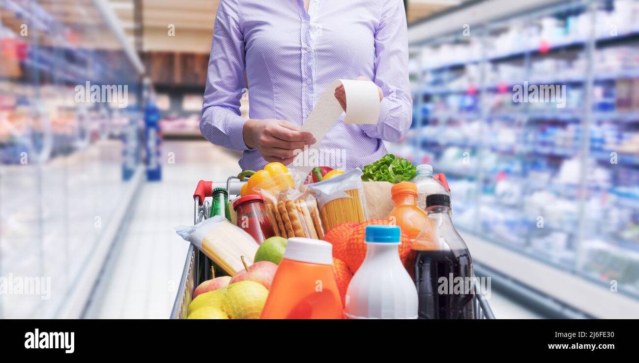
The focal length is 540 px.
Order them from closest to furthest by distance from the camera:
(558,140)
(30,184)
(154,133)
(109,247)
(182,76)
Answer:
(30,184)
(558,140)
(109,247)
(154,133)
(182,76)

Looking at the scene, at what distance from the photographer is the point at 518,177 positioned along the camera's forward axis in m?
5.36

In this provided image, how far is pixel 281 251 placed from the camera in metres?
1.02

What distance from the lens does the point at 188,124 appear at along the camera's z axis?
22406 mm

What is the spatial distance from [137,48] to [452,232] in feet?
59.4

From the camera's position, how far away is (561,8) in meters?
4.65

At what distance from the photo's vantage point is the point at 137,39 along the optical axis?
17.1 meters

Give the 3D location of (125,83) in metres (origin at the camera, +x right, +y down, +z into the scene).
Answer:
(-3.84, -1.93, 10.69)

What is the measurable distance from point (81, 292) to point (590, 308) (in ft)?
12.2

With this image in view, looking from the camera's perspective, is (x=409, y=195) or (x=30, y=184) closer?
(x=409, y=195)

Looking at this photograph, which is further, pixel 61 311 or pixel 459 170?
pixel 459 170

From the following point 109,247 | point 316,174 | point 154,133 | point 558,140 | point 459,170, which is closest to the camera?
point 316,174

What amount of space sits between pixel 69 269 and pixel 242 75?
2584mm

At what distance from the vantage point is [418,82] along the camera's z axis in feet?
24.9

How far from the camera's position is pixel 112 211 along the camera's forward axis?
6.83 m

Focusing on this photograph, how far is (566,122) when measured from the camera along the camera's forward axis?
15.7ft

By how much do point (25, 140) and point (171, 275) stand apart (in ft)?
8.41

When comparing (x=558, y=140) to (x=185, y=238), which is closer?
(x=185, y=238)

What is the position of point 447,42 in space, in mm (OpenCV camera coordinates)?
(1629, -1774, 6906)

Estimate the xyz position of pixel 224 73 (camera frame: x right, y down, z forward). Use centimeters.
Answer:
(-30, -34, 171)

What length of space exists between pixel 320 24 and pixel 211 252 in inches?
34.3

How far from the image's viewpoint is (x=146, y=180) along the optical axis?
13688mm

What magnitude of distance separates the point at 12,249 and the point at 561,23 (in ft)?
15.0
